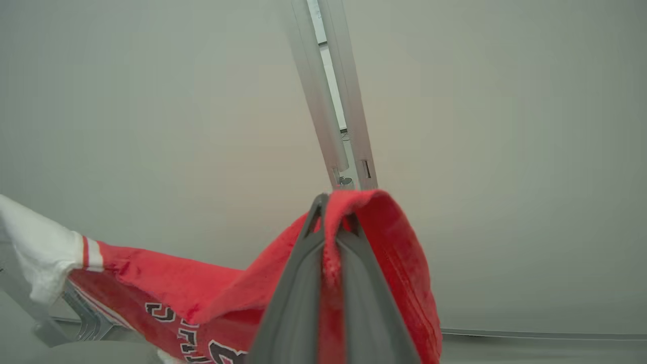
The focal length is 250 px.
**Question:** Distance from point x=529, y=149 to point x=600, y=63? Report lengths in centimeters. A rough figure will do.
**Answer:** 13 cm.

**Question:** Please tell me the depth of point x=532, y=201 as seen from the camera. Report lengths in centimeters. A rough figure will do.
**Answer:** 38 cm.

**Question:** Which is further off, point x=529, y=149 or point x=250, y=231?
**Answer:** Point x=250, y=231.

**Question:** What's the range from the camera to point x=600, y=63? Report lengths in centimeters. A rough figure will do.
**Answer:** 29 cm.

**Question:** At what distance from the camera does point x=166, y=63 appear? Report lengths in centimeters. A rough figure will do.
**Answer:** 39 cm.

